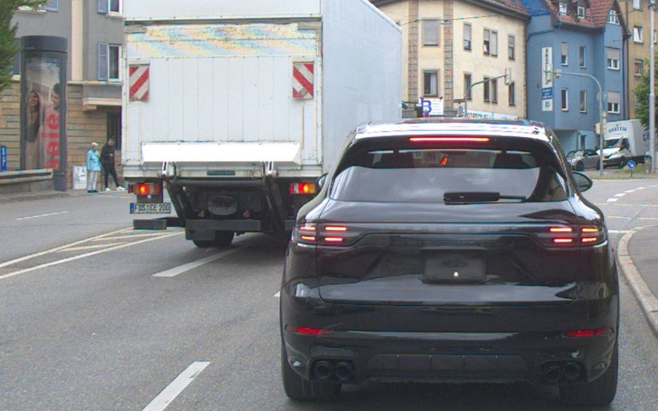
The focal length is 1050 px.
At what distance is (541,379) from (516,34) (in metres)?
72.9

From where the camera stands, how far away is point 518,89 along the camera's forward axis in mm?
76565

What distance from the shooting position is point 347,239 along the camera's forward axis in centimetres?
566

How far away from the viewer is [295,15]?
12.7m

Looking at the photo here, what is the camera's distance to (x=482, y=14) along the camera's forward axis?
71889 mm

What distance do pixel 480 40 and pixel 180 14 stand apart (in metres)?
60.5

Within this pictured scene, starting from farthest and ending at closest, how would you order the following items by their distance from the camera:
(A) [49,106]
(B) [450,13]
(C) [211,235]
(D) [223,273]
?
(B) [450,13] > (A) [49,106] > (C) [211,235] > (D) [223,273]

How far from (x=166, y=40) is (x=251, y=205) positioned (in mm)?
2179

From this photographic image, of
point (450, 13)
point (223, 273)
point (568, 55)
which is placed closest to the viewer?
point (223, 273)

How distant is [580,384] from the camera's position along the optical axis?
5.59 meters

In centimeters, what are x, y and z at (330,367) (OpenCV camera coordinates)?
(1, 81, 566)

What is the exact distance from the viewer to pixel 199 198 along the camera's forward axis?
13.4 meters

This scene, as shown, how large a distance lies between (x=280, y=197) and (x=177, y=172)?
50.4 inches

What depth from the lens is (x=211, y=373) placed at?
717 cm

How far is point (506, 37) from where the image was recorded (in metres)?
74.9

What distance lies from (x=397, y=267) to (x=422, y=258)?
0.17m

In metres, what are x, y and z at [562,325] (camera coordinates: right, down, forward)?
(1.21, 0.60, 5.44)

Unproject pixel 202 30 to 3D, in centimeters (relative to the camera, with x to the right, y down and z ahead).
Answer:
(-154, -203, 1296)

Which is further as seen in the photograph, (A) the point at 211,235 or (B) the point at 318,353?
(A) the point at 211,235

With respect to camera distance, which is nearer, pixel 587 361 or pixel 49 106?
pixel 587 361

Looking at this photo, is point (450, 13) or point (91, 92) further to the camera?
point (450, 13)

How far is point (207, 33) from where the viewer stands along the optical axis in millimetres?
12955

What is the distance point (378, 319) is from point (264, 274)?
682cm
